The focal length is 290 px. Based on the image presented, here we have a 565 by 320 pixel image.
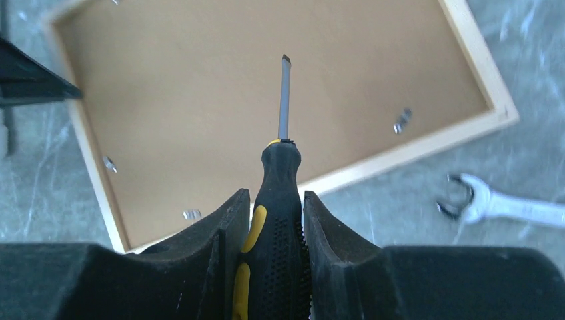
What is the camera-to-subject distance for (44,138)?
39.8 centimetres

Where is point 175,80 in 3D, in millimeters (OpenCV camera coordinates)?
(-130, -91, 333)

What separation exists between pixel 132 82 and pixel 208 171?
0.493ft

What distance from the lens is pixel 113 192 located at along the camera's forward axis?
36.2 cm

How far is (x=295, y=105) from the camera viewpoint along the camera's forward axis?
0.300 metres

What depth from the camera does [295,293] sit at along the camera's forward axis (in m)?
0.097

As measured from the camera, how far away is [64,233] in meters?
0.391

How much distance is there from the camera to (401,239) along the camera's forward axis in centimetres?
27.4

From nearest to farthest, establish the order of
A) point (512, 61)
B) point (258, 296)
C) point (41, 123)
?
point (258, 296), point (512, 61), point (41, 123)

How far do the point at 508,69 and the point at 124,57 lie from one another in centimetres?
40.9

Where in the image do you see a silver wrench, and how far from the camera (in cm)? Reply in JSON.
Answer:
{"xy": [493, 206], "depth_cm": 24.9}

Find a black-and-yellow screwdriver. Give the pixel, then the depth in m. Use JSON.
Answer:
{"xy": [284, 161], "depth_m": 0.146}

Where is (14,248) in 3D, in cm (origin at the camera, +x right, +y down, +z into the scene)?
(-3.2, 1.1, 3.4)

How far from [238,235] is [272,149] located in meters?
0.058

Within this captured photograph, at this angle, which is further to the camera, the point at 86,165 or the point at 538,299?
the point at 86,165

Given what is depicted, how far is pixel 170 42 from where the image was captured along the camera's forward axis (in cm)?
33.4

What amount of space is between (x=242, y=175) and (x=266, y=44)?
0.142 meters

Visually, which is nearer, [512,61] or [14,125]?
[512,61]

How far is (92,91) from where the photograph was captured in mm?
369
